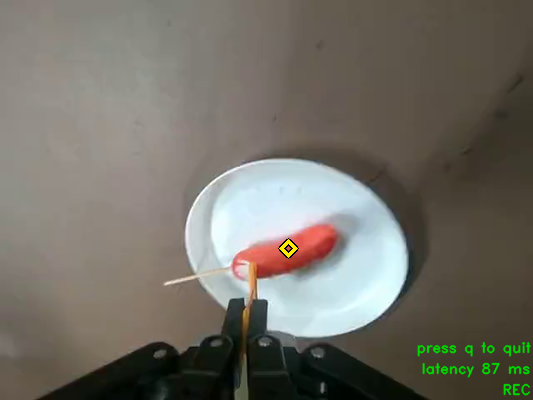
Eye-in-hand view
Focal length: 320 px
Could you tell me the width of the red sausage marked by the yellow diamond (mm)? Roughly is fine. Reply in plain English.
From the image, the width of the red sausage marked by the yellow diamond is estimated at 30 millimeters.
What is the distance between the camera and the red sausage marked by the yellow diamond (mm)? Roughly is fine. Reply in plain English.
The red sausage marked by the yellow diamond has a depth from the camera of 260 millimeters.
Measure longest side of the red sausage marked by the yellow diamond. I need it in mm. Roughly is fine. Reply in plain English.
In the real world, the longest dimension of the red sausage marked by the yellow diamond is about 92 millimeters.
